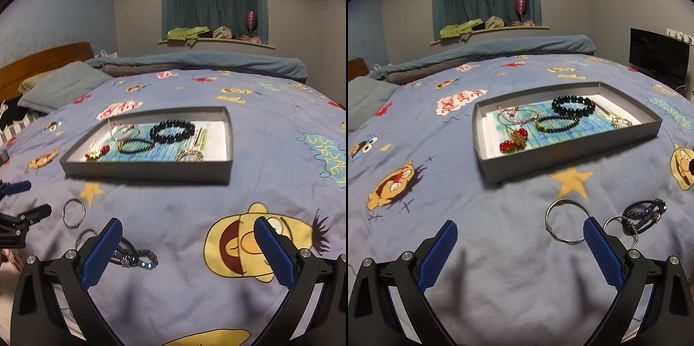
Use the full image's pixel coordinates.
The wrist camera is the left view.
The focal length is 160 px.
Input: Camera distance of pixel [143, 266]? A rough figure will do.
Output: That's 16cm.
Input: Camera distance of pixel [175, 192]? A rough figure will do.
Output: That's 20cm.
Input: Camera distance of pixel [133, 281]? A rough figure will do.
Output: That's 15cm.
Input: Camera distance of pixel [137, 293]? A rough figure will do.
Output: That's 14cm.
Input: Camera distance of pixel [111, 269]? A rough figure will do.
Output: That's 16cm.
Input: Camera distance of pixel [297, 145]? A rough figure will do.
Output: That's 24cm.
